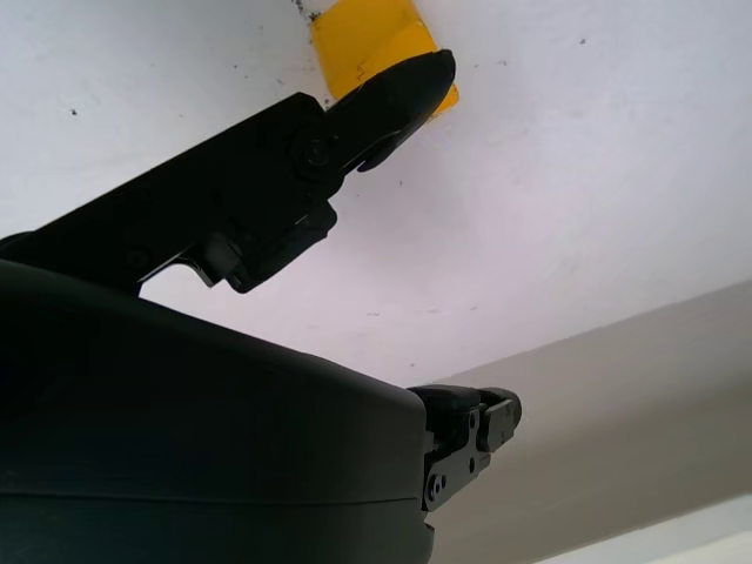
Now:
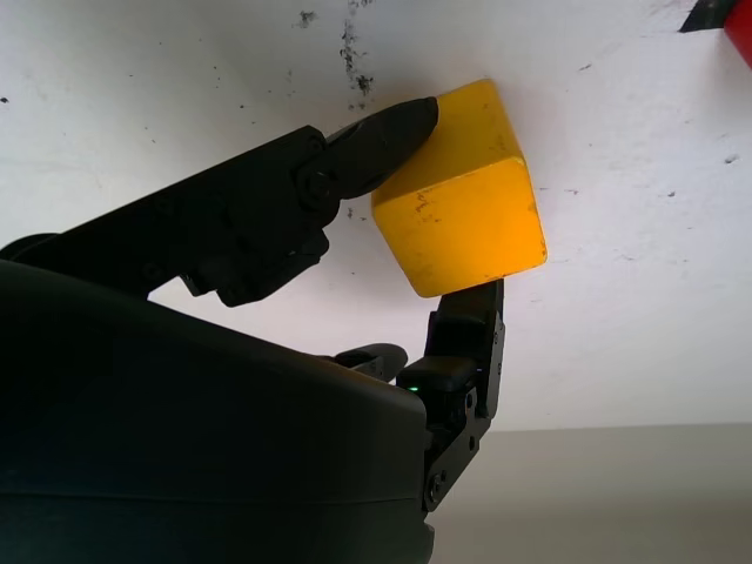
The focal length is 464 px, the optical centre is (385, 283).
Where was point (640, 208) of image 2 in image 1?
[563, 61]
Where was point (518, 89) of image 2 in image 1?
out of view
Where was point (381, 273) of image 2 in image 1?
[378, 189]
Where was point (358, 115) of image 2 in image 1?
[317, 46]
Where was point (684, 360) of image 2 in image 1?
[677, 211]
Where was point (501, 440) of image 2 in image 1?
[547, 353]
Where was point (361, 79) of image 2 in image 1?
[312, 16]
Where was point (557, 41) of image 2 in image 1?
out of view
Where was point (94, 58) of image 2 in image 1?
[126, 58]
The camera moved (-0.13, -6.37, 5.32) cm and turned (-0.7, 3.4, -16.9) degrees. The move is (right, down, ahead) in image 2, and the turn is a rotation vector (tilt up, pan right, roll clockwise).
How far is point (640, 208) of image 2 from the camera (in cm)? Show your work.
Same point in image 1: (563, 61)
Lens distortion: small
With the camera's turn undone = (563, 61) rotated by (0.7, -3.4, 16.9) degrees = (589, 116)
Disparity in y = 116 - 208 = -92 px
Pixels from centre = 116 - 283 = -167 px
Depth = (focal length × move down - pixels from centre × move ahead) / disparity = (464 × (-6.37) - (-167) × 5.32) / (-92) = (-2955.68 - (-888.44)) / (-92) = -2067.24 / (-92) = 22.5 cm
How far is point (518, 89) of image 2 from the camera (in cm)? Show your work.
Same point in image 1: out of view, so can't triangulate
Depth by eye ≈ 16.2 cm
